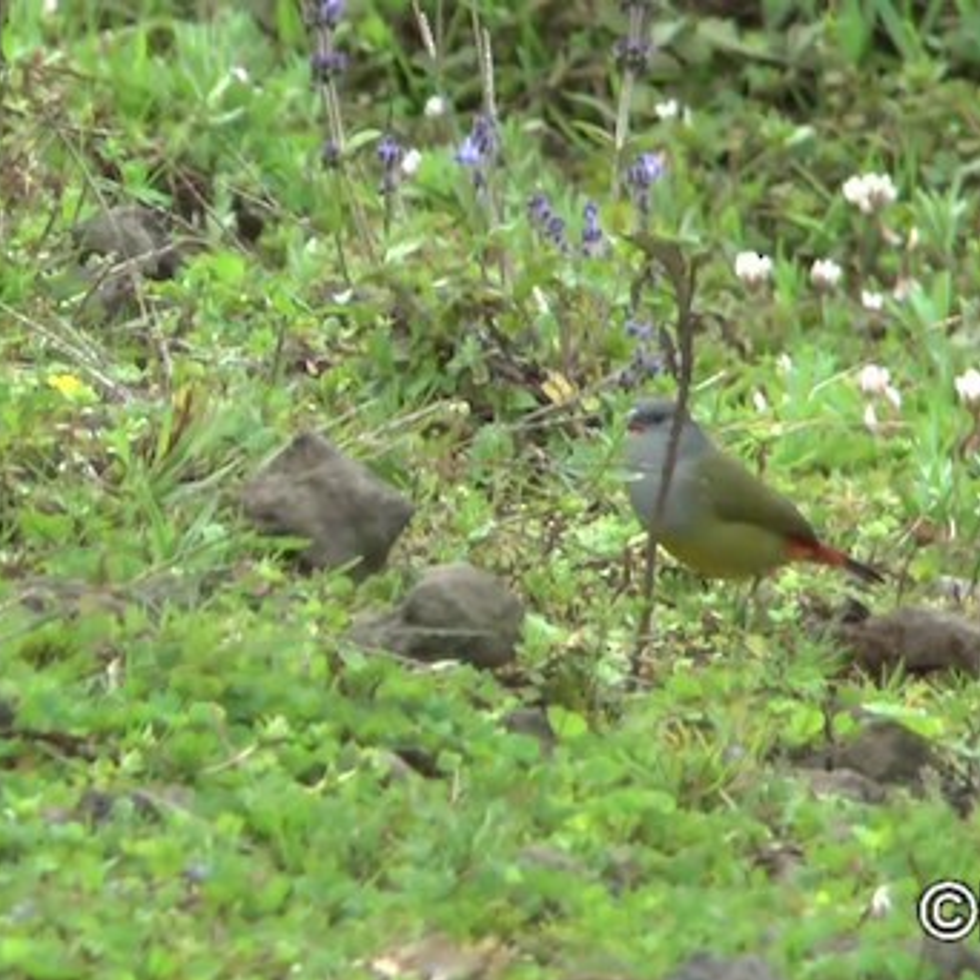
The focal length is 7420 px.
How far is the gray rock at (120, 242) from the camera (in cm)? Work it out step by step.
Endpoints: (75, 226), (181, 260)
Real span ≈ 22.3 cm
Span in pixels = √((181 − 75)² + (260 − 226)²) = 111 px
Distance from the camera = focal length × real span ÷ span in pixels = 7420 × 22.3 ÷ 111 = 1490.7 cm
